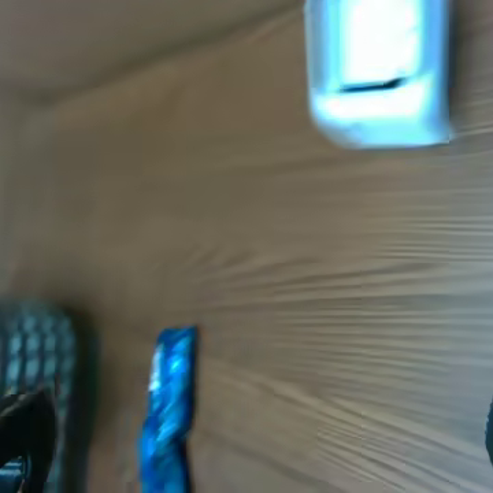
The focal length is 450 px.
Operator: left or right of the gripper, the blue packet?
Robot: left
